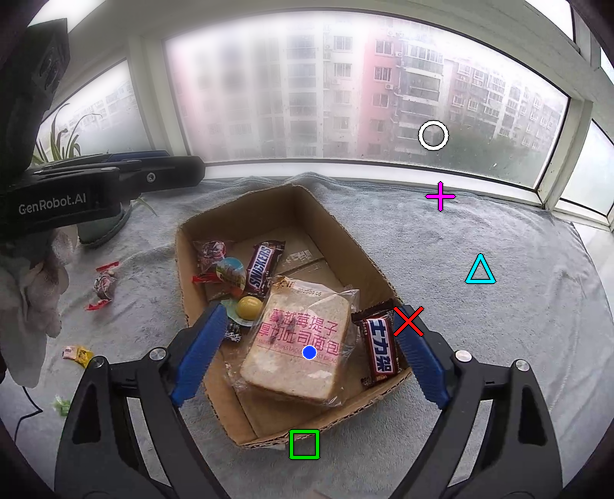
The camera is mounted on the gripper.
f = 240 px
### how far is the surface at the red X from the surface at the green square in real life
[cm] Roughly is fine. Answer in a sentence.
A straight line from the surface at the green square to the surface at the red X would be 16 cm long.

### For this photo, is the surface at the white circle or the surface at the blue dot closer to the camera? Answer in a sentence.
Measured from the camera, the closer of the surface at the white circle and the surface at the blue dot is the surface at the blue dot.

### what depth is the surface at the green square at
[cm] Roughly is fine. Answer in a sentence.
Along the camera's viewing axis, the surface at the green square is 15 cm out.

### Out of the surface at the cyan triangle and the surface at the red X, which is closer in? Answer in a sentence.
In the depth comparison of the surface at the cyan triangle and the surface at the red X, the closer one is the surface at the red X.

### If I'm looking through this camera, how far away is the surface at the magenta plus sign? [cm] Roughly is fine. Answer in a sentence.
The distance between the lens and the surface at the magenta plus sign is 38 cm.

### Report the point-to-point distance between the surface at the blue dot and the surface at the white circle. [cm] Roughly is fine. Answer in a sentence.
As the crow flies, the surface at the blue dot to the surface at the white circle is 40 cm.

